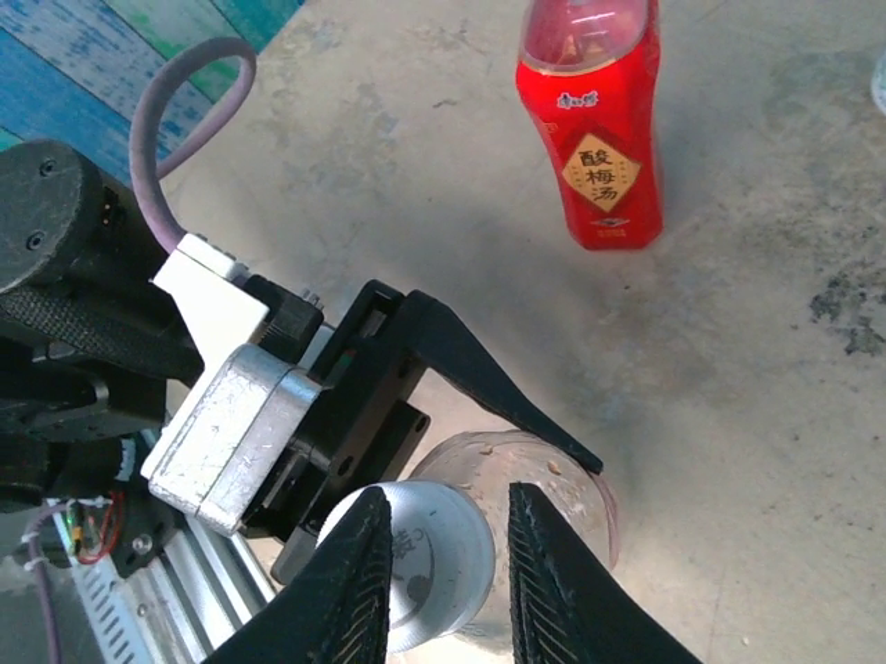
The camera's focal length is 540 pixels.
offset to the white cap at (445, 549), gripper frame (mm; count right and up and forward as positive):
(-1, -15, +5)
